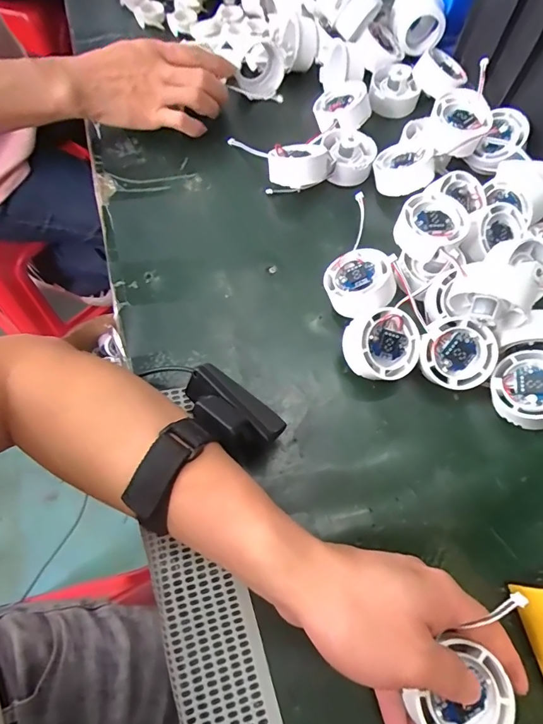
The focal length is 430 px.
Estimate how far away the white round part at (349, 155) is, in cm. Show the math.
Edge pixels: (349, 130), (349, 187)
Real span ≈ 5.7 cm
Span in pixels = 187 − 130 = 57 px
Depth = focal length × real span / span in pixels = 430 × 5.7 / 57 = 43.0 cm
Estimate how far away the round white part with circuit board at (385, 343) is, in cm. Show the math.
Edge pixels: (342, 343), (420, 343)
Real span ≈ 6.1 cm
Span in pixels = 420 − 342 = 78 px
Depth = focal length × real span / span in pixels = 430 × 6.1 / 78 = 33.6 cm
